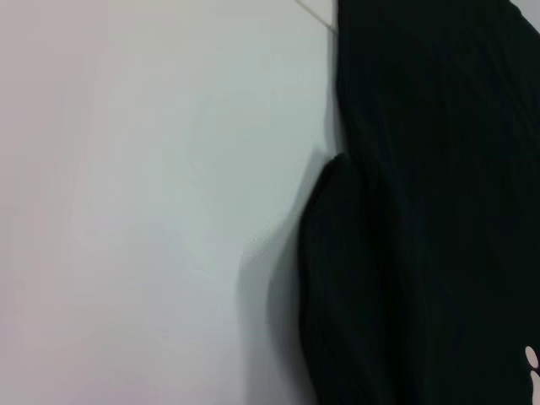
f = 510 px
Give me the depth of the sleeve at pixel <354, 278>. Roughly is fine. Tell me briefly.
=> About 9 inches.
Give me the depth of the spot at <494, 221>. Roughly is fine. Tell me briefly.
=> About 14 inches.
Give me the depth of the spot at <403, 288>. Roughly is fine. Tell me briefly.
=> About 10 inches.
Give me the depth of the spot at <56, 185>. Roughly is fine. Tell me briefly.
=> About 7 inches.
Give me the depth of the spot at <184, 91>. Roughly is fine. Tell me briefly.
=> About 9 inches.
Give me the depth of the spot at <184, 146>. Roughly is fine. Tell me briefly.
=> About 8 inches.
